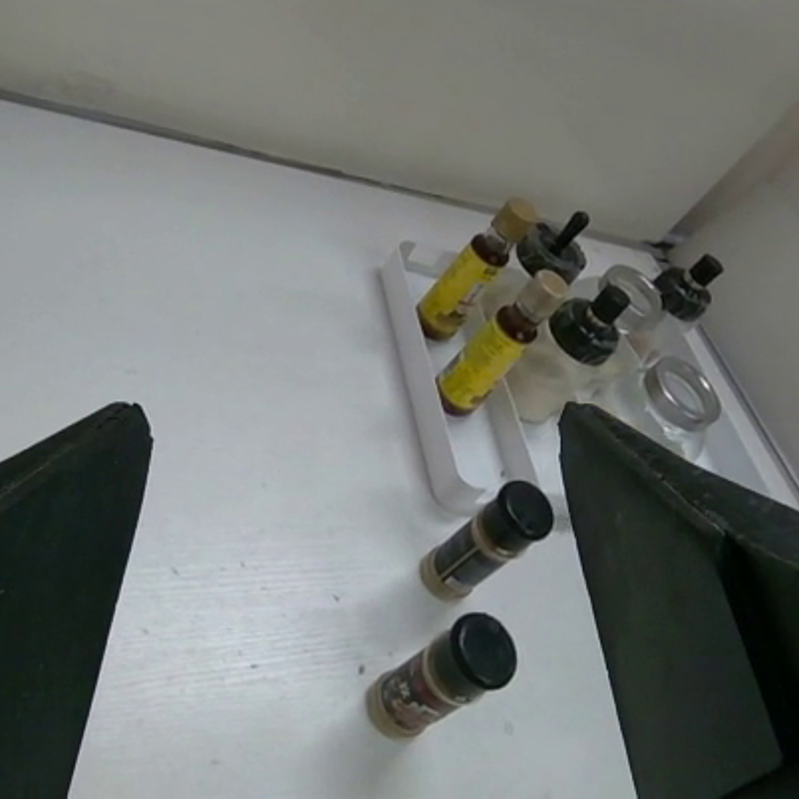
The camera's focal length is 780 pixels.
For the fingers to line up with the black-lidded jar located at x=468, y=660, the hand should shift 5.0 centimetres right.
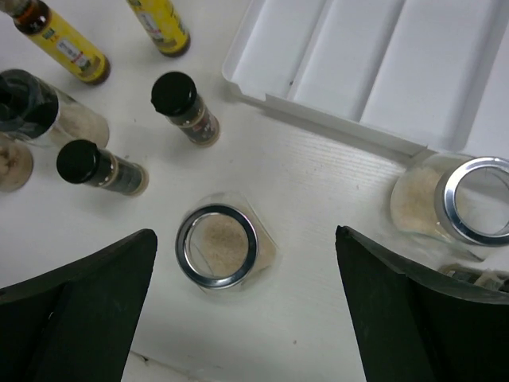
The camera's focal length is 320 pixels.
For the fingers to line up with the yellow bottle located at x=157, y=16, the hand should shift 9.5 centimetres left.
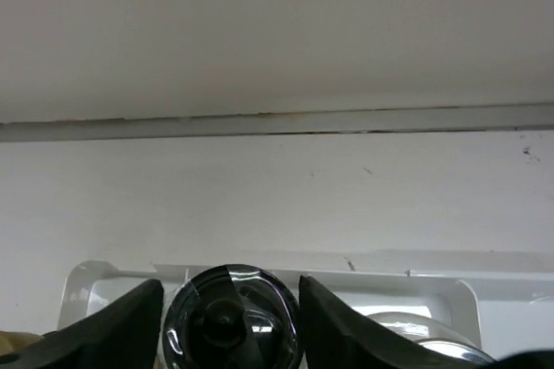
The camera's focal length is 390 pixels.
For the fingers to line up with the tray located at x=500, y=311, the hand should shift 18.5 centimetres right.
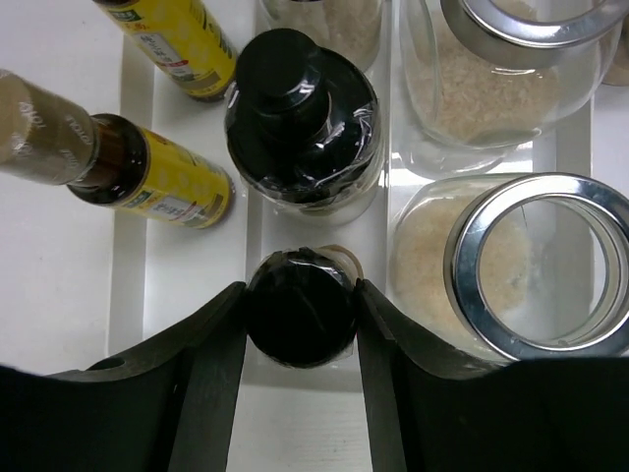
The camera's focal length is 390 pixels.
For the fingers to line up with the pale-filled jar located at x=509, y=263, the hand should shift 12.1 centimetres right.
